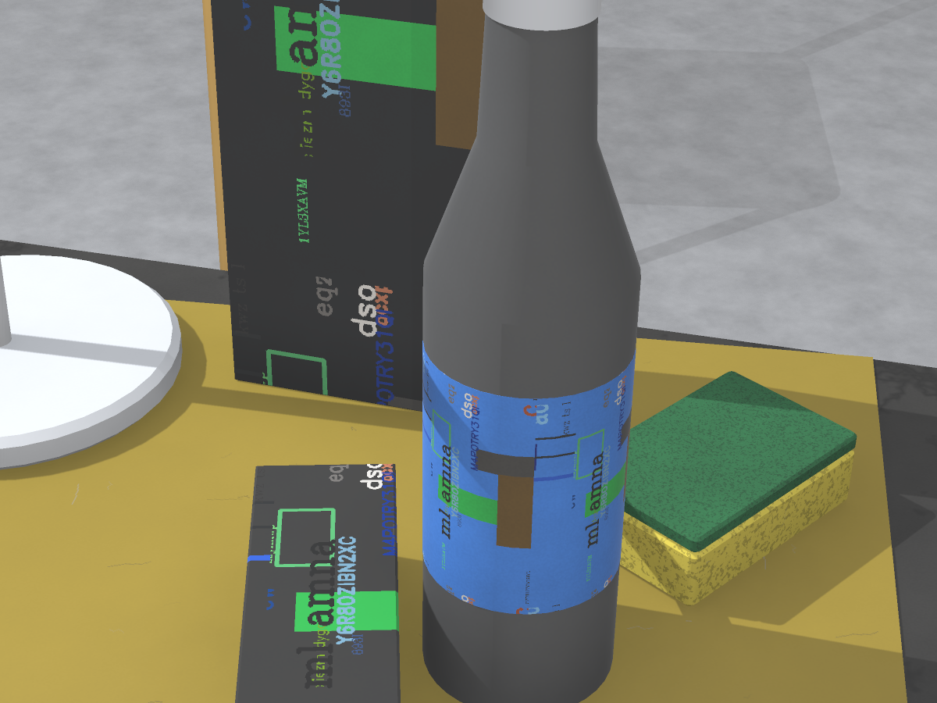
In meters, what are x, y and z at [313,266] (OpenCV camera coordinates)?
(-0.056, -0.031, 0.672)

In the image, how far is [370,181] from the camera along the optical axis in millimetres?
646

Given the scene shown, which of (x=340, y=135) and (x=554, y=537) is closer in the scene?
(x=554, y=537)

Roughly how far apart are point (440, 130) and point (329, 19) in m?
0.052

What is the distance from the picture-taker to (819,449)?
2.052 feet

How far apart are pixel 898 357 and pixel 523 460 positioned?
1.716 m

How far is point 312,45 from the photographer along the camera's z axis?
0.625m

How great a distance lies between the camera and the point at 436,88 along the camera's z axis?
24.42 inches

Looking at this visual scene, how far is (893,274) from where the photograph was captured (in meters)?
2.316

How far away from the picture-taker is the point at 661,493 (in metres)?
0.603

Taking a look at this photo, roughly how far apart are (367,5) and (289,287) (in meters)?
0.118

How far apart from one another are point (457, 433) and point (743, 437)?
0.512 ft

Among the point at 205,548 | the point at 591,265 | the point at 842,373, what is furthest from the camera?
the point at 842,373

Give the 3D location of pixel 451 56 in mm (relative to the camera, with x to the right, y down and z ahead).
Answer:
(-6, -98, 613)

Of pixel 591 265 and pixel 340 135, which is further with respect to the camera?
pixel 340 135

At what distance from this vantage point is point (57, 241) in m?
2.357

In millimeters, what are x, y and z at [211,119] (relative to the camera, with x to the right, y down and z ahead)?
(-301, -272, 2155)

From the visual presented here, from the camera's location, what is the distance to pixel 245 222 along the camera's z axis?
0.670 m

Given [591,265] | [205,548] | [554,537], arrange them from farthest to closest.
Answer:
[205,548], [554,537], [591,265]

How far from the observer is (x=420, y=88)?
0.622 meters

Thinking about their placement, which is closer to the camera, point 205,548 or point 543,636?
point 543,636

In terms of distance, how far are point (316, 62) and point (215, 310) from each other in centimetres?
15.9

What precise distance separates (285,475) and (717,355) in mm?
212
